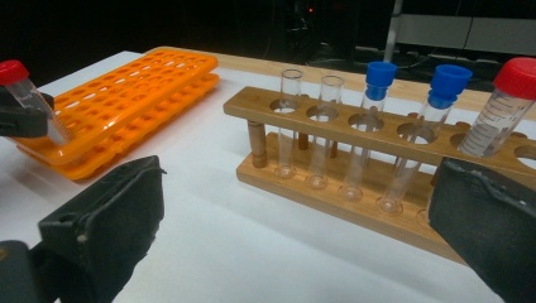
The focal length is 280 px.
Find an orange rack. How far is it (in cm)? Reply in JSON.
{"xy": [118, 107], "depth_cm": 30.7}
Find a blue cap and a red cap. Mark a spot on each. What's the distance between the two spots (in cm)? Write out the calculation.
Blue cap: at (381, 70), depth ≈ 15.4 cm
Red cap: at (515, 81), depth ≈ 12.1 cm
Gap across the image ≈ 4.8 cm
Depth gap = 15.4 - 12.1 = 3.3 cm
Total distance = √(gap across the image² + depth gap²) = √(4.8² + 3.3²) = 5.8 cm
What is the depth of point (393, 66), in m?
0.159
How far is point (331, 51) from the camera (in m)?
2.118
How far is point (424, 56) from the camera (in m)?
1.862
